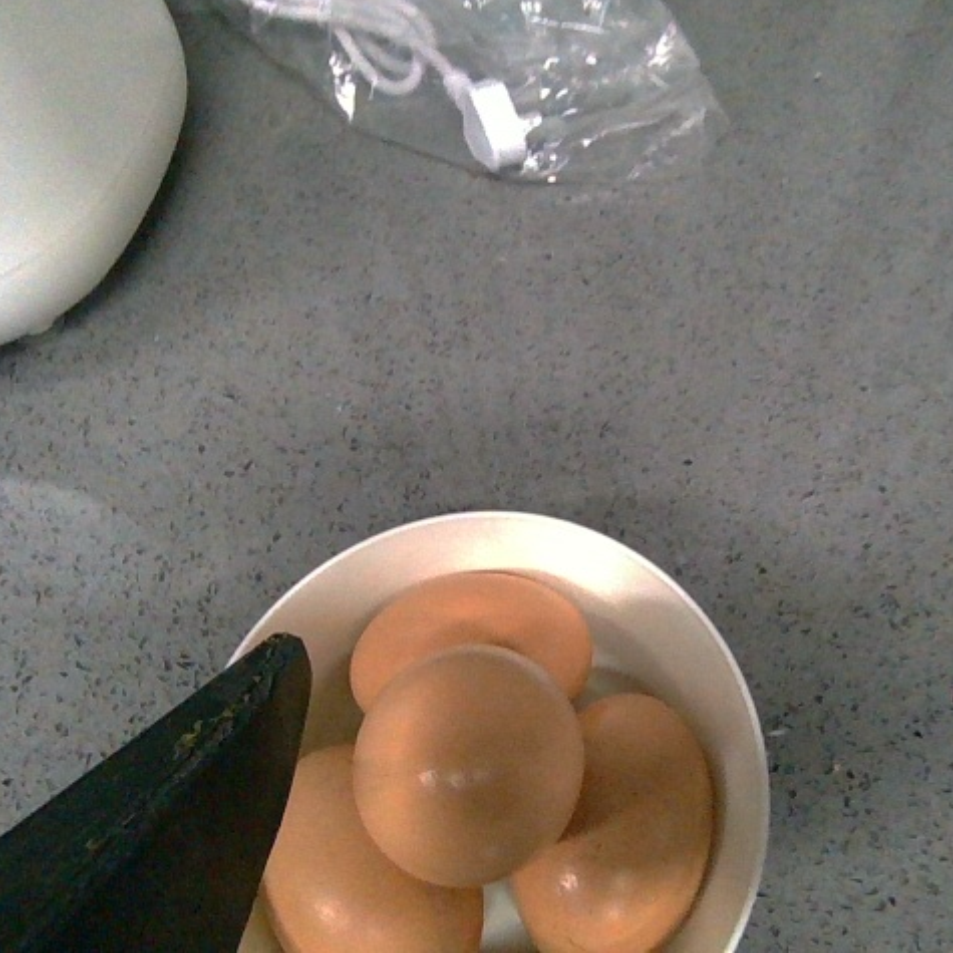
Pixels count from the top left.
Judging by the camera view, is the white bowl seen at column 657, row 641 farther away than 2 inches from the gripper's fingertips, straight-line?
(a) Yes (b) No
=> (a) Yes
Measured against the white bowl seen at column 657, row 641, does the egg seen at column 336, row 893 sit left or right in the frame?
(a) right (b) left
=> (b) left
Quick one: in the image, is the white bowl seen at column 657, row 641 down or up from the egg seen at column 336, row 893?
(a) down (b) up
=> (b) up
